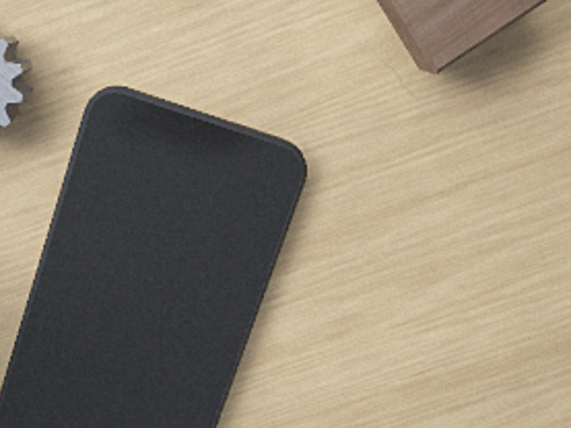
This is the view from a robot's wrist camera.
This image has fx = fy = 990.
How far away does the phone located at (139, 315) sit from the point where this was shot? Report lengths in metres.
Around 0.339 metres.
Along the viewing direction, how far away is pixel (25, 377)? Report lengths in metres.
0.340 metres, roughly.
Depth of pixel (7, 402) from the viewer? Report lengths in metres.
Approximately 0.341 metres.
